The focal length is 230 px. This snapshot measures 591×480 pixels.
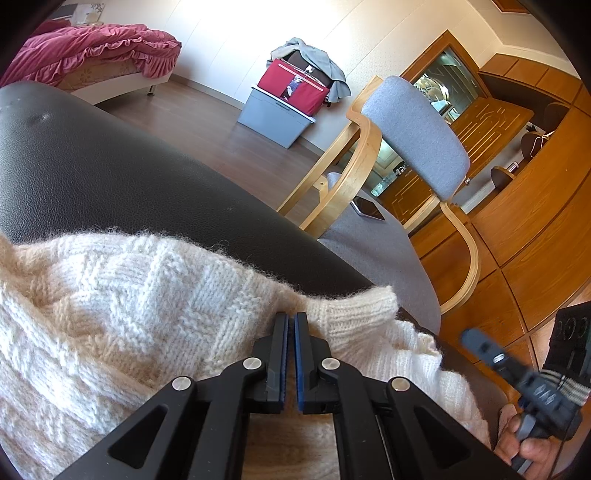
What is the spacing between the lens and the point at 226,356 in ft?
0.318

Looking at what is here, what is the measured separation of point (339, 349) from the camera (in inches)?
4.94

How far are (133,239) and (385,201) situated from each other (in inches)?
105.64

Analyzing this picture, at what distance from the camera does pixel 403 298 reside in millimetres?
432

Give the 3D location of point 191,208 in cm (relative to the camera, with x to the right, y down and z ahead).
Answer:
(-7.0, -3.5, 14.7)

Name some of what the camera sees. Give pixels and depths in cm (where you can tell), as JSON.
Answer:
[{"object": "red bag", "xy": [294, 87], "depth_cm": 135.2}, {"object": "pink-covered bed", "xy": [92, 48]}]

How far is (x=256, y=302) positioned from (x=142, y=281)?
5.8 centimetres

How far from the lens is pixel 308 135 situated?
201.2 cm

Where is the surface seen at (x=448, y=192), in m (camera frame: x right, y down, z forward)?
(0.586, -0.240, 0.664)

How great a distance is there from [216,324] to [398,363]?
0.429 feet

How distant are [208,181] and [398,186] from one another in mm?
2621

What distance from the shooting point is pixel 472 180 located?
4.519ft

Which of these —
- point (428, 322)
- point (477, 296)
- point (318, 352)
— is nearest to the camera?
point (318, 352)

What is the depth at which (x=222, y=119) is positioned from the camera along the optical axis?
152.4cm

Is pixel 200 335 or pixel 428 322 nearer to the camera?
pixel 200 335

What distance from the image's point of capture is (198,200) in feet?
0.509

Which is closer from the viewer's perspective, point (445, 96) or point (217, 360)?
point (217, 360)

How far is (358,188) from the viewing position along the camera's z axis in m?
0.348
